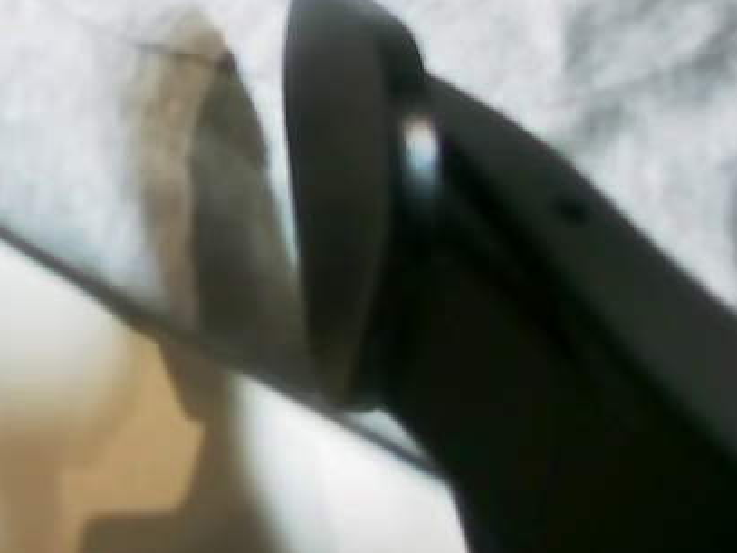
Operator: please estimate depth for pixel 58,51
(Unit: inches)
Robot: 4.8
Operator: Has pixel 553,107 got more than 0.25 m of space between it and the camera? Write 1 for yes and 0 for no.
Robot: 0
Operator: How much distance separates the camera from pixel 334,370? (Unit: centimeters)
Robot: 10.1
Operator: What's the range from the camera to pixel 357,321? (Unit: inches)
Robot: 3.7
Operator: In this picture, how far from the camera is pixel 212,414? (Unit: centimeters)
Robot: 13.6
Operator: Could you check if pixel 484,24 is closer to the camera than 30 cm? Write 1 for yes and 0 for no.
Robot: 1
